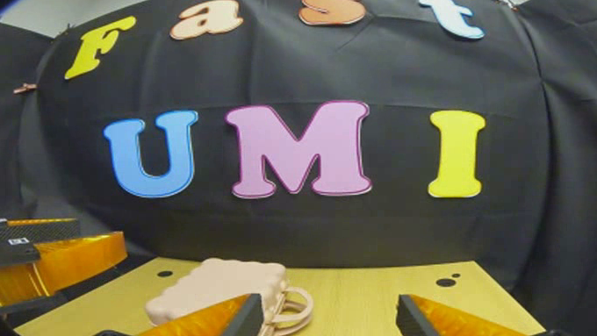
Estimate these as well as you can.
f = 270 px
Out of the spot at pixel (x=433, y=314) and the spot at pixel (x=423, y=179), closest to the camera is the spot at pixel (x=433, y=314).
Subtracting the depth of the spot at pixel (x=435, y=335) from that of the spot at pixel (x=311, y=237) gives 64 cm.
Seen from the camera, the spot at pixel (x=513, y=101) lies at a depth of 57 cm.
The scene depth at the spot at pixel (x=536, y=286) is 52 cm.
From the viewpoint of this photo, the spot at pixel (x=241, y=225) is 73 cm away.
Between the spot at pixel (x=513, y=101) and the spot at pixel (x=433, y=314), the distance is 81 cm.
